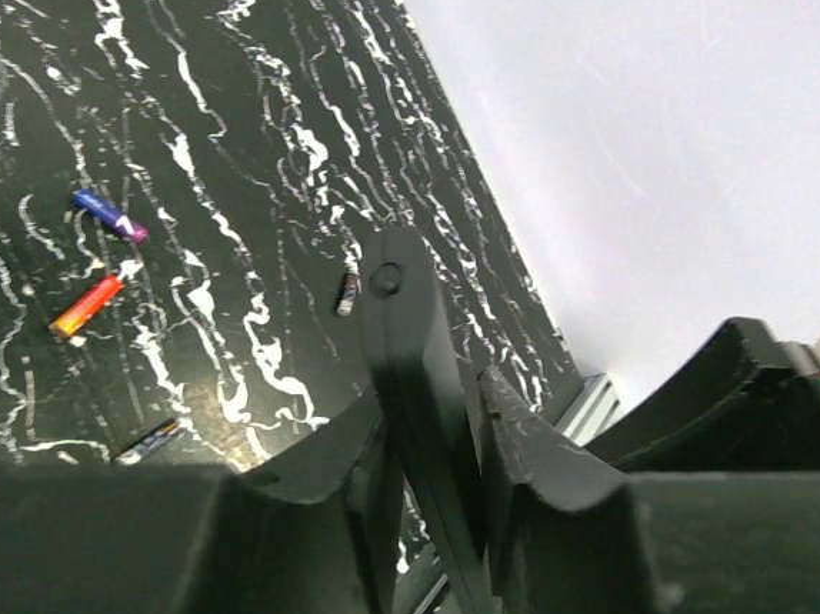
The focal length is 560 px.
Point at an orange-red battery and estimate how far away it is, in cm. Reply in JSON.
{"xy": [106, 289], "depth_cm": 32.3}
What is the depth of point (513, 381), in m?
0.623
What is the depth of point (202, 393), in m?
0.357
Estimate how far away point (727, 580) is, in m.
0.030
